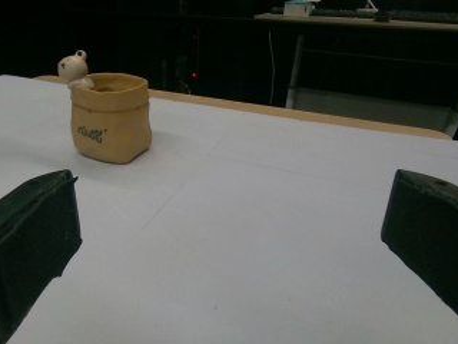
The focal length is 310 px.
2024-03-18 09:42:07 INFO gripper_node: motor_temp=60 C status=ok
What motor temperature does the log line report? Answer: The log line reports a motor temperature of 60 C.
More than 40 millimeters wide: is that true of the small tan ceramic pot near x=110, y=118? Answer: Yes.
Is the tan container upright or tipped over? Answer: It is standing upright.
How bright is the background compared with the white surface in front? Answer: Much darker, almost black in places.
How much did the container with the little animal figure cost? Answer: The photo can't tell us what it cost.
